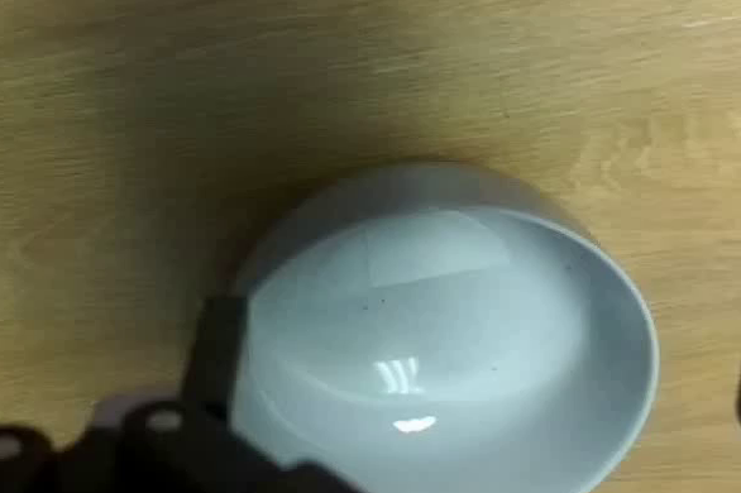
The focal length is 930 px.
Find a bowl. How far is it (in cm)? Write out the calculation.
Pixel: (455, 339)
Opposite edges: (256, 249), (634, 441)
Size in the image = sqrt((634 - 256)^2 + (441 - 249)^2) = 424 px
Actual size: about 17.4 cm
Depth = focal length * actual size / size in the image = 930 * 17.4 / 424 = 38.2 cm
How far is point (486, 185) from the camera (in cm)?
35.6
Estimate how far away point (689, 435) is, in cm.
47.3
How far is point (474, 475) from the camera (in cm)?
42.4
